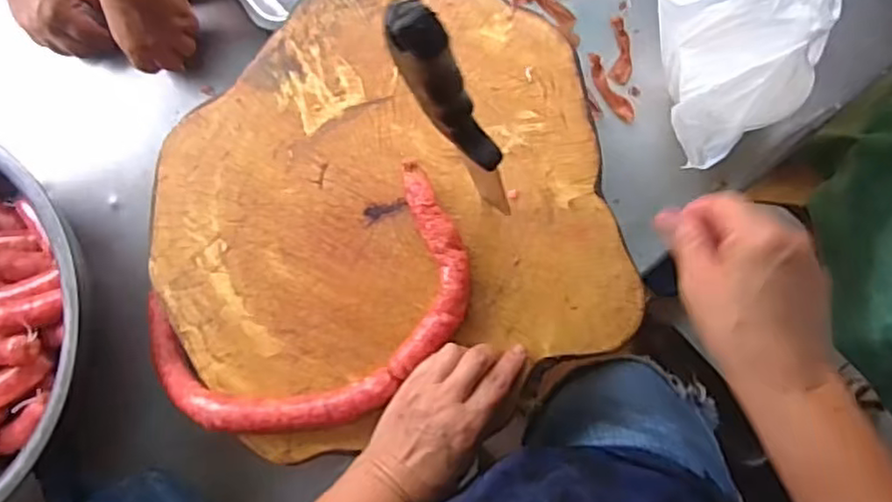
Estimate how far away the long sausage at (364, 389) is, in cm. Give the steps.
Opposite edges: (170, 400), (466, 250)
Real span ≈ 28.4 cm
Apparent span = √((466 − 170)² + (400 − 250)²) = 332 px
Focal length ≈ 660 px
Depth = focal length × real span ÷ apparent span = 660 × 28.4 ÷ 332 = 56.5 cm
